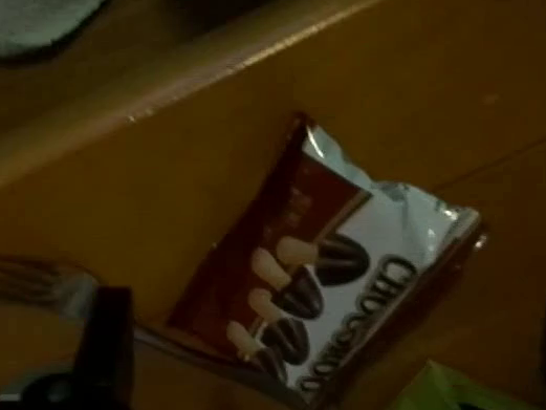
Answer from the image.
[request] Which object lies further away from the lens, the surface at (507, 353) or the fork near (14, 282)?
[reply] the surface at (507, 353)
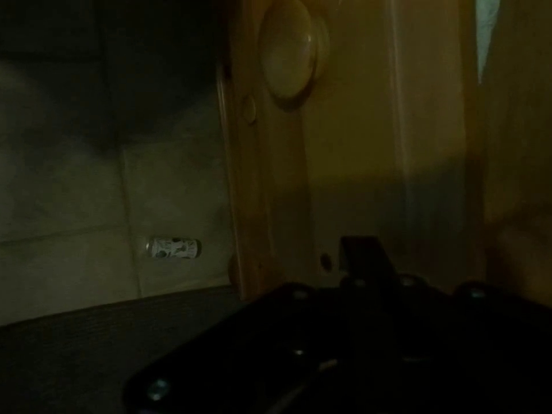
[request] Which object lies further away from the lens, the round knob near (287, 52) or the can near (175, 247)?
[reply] the can
